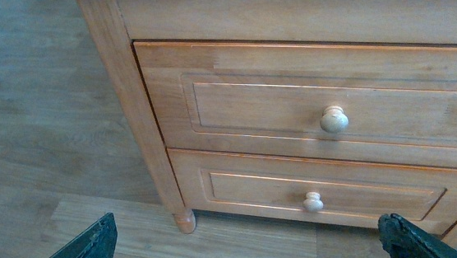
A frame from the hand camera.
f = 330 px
Laterally, the round knob near column 334, row 121 lies away from the gripper tips by 9.9 cm right.
The picture puts the round knob near column 334, row 121 at a depth of 29.9 cm.
Moving straight along its axis, the tool tip reaches the level of the drawer near column 228, row 183 after 28.6 cm.
